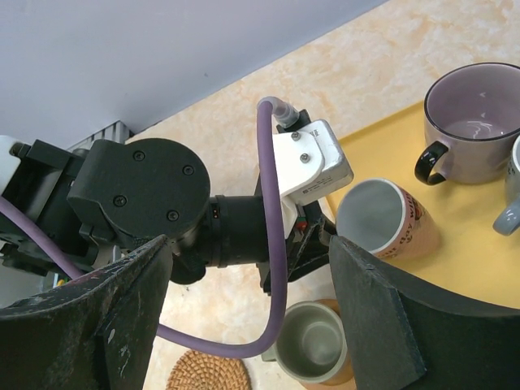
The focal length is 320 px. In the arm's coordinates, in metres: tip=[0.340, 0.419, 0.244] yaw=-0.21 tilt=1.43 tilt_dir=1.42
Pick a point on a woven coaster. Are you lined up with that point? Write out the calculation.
Woven coaster: pixel (197, 371)
Spot straight below the gripper: (322, 310)
Gap right in the picture: about -0.159 m
Gap up in the picture: about -0.043 m
Picture right, in the arm's axes = (cos(yaw), sin(yaw)) = (cos(-0.21), sin(-0.21)) = (0.978, -0.208)
Picture up, in the arm's axes = (-sin(yaw), cos(yaw)) = (0.208, 0.978)
Move = gap right * picture right + gap up * picture up = -0.159 * (0.978, -0.208) + (-0.043) * (0.208, 0.978) = (-0.164, -0.009) m
Target = tip + move = (0.340, 0.419) + (-0.164, -0.009) = (0.176, 0.410) m
Length of the move = sqrt((-0.164)^2 + (-0.009)^2) = 0.164 m
Lined up (within 0.02 m)? 0.164 >= 0.02, so no
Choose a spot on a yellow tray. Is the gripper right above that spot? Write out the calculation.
Yellow tray: pixel (475, 264)
Spot straight below the gripper: (322, 310)
Gap right in the picture: about 0.140 m
Gap up in the picture: about 0.041 m
Picture right, in the arm's axes = (cos(yaw), sin(yaw)) = (cos(-0.21), sin(-0.21)) = (0.978, -0.208)
Picture up, in the arm's axes = (-sin(yaw), cos(yaw)) = (0.208, 0.978)
Move = gap right * picture right + gap up * picture up = 0.140 * (0.978, -0.208) + 0.041 * (0.208, 0.978) = (0.145, 0.011) m
Target = tip + move = (0.340, 0.419) + (0.145, 0.011) = (0.485, 0.430) m
Length of the move = sqrt(0.145^2 + 0.011^2) = 0.145 m
Lined up (within 0.02 m)? 0.145 >= 0.02, so no
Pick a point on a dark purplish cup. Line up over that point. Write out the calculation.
Dark purplish cup: pixel (472, 105)
Spot straight below the gripper: (322, 310)
Gap right in the picture: about 0.175 m
Gap up in the picture: about 0.189 m
Picture right, in the arm's axes = (cos(yaw), sin(yaw)) = (cos(-0.21), sin(-0.21)) = (0.978, -0.208)
Picture up, in the arm's axes = (-sin(yaw), cos(yaw)) = (0.208, 0.978)
Move = gap right * picture right + gap up * picture up = 0.175 * (0.978, -0.208) + 0.189 * (0.208, 0.978) = (0.210, 0.148) m
Target = tip + move = (0.340, 0.419) + (0.210, 0.148) = (0.550, 0.567) m
Length of the move = sqrt(0.210^2 + 0.148^2) = 0.257 m
Lined up before moving (within 0.02 m)? 0.257 >= 0.02, so no
